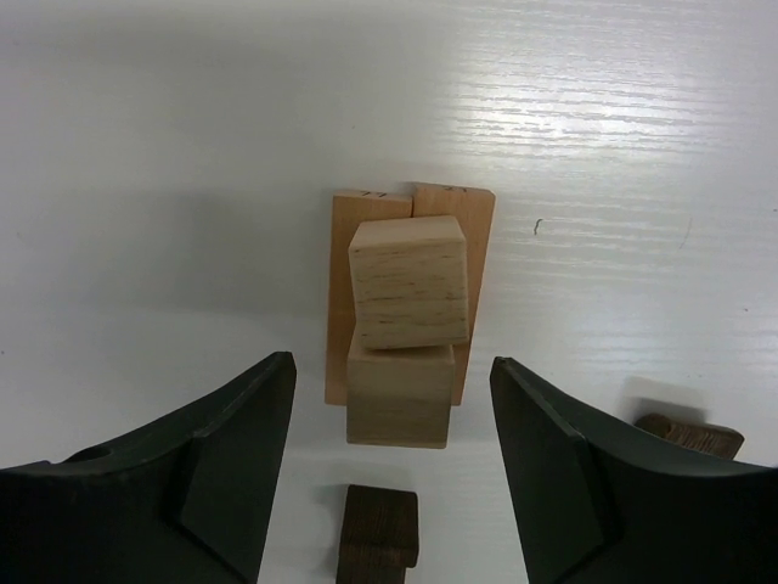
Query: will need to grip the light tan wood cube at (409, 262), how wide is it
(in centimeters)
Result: 2.9 centimeters, roughly.
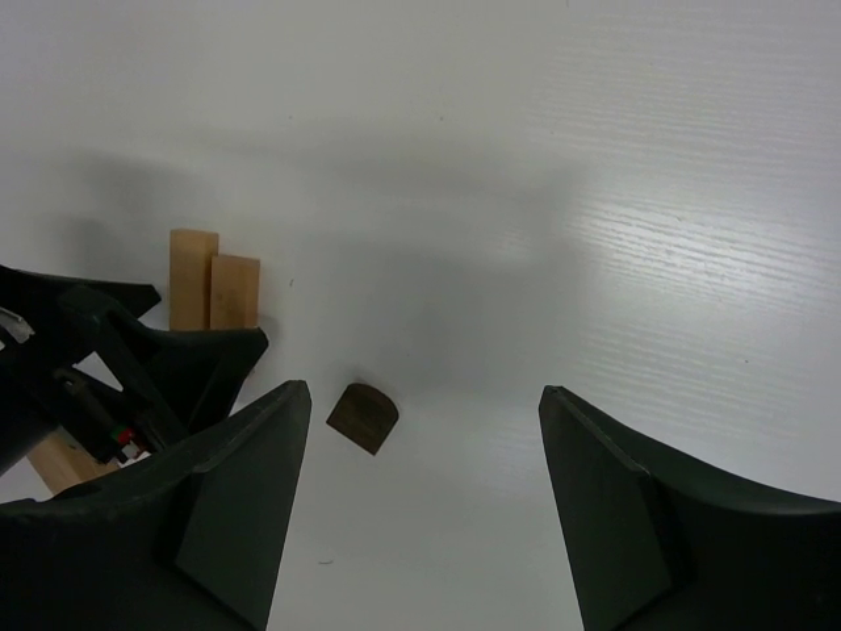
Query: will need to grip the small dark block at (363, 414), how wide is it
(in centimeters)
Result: 3.5 centimeters, roughly.
